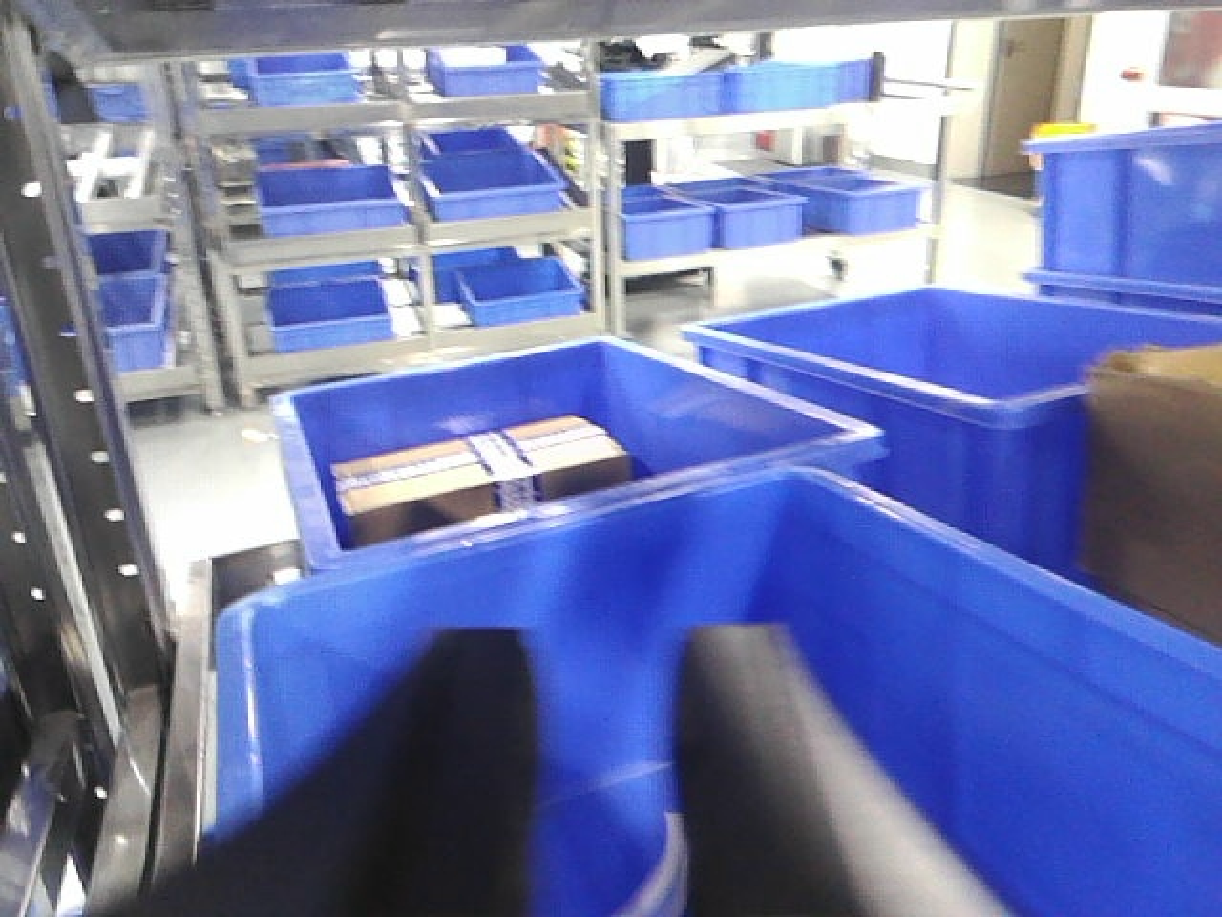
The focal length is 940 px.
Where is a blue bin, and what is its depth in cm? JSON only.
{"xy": [969, 377], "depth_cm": 101.9}
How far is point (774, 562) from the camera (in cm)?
53.9
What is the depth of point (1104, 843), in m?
0.345
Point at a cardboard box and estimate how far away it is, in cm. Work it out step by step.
Pixel: (417, 488)
Edge pixels: (340, 506), (620, 447)
Size in the image = √((620 - 340)² + (506 - 447)²) = 286 px
Actual size ≈ 24.2 cm
Distance = focal length · actual size / size in the image = 940 · 24.2 / 286 = 79.5 cm
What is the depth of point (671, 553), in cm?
51.5
